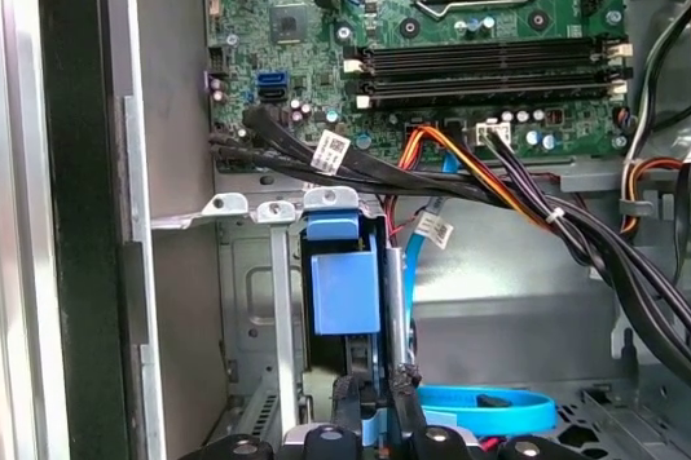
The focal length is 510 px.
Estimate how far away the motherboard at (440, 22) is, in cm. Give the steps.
True size ≈ 24.2 cm
Opposite edges: (207, 22), (623, 22)
Size in the image = 623 - 207 = 416 px
Depth = focal length · true size / size in the image = 510 · 24.2 / 416 = 29.7 cm
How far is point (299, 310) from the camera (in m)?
0.173
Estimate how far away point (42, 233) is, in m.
0.331
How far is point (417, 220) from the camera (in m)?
0.266
